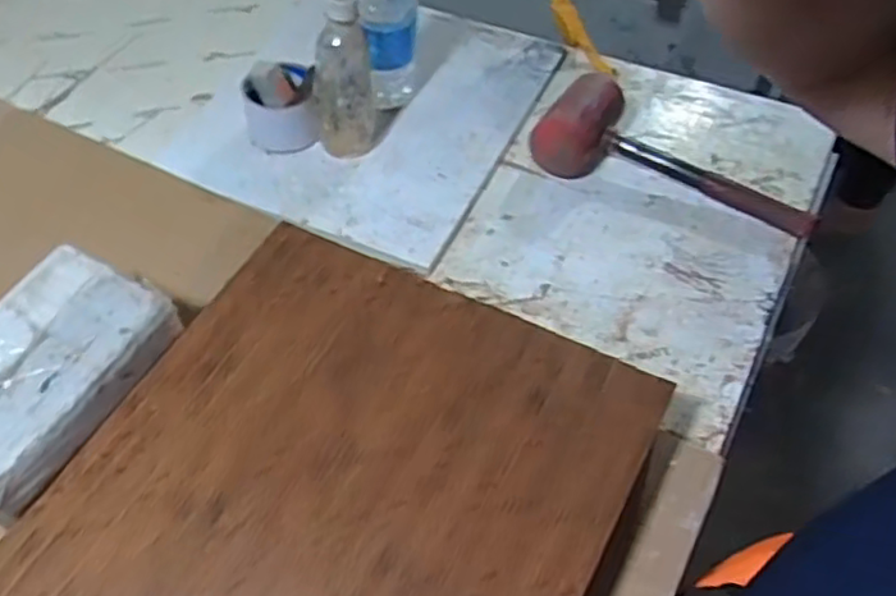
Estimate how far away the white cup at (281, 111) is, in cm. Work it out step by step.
Endpoints: (279, 63), (279, 155)
Physical span ≈ 9.9 cm
Span in pixels = 155 - 63 = 92 px
Focal length ≈ 750 px
Depth = focal length · physical span / span in pixels = 750 · 9.9 / 92 = 80.7 cm
